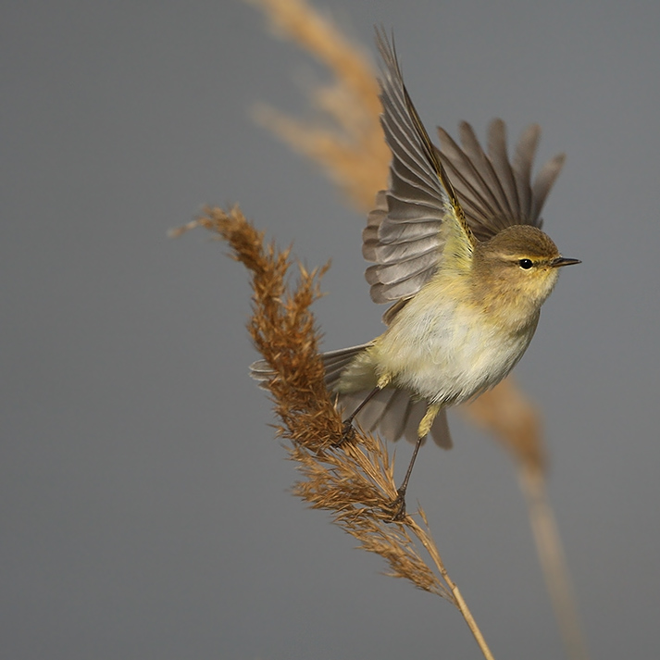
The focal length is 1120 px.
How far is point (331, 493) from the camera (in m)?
0.256
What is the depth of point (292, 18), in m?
0.328
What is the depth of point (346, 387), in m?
0.319
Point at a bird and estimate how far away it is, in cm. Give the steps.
Position in the image: (443, 275)
Edge pixels: (395, 519), (473, 130)
Size in the image = sqrt((473 - 395)^2 + (519 - 130)^2) = 397 px
Real size ≈ 10.8 cm
Depth = focal length * real size / size in the image = 1120 * 10.8 / 397 = 30.5 cm
